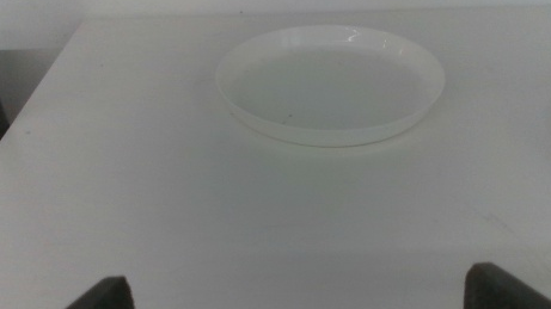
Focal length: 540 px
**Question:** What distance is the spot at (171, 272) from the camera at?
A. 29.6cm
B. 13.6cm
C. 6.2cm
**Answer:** A. 29.6cm

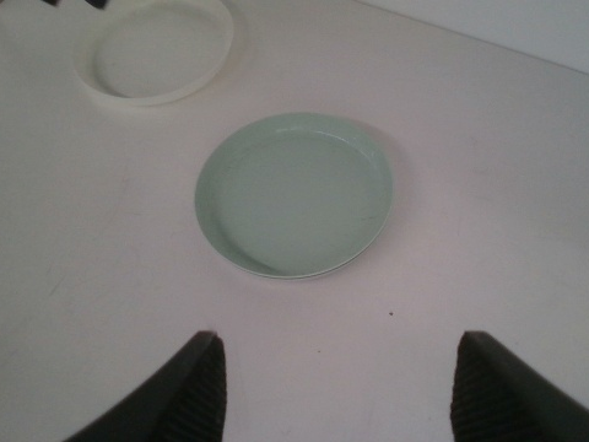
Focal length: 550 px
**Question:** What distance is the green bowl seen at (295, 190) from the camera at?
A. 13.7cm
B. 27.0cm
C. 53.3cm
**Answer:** C. 53.3cm

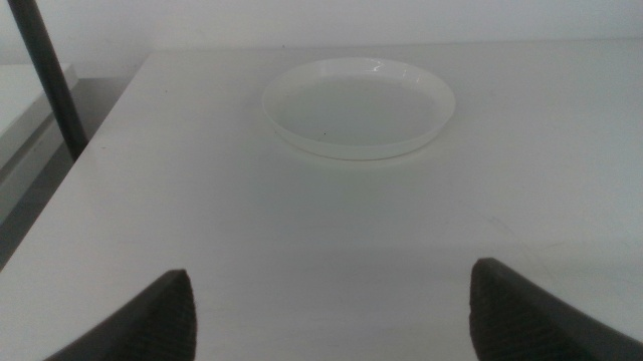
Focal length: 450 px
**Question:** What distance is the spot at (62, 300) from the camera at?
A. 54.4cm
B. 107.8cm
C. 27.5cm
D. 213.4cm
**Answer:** C. 27.5cm

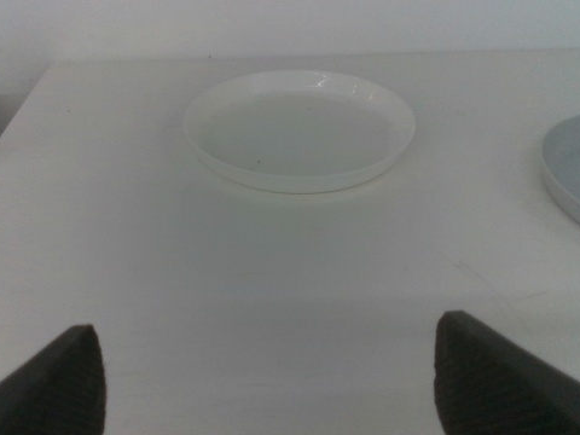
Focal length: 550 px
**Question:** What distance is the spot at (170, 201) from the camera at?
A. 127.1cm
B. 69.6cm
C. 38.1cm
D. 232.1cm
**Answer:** C. 38.1cm

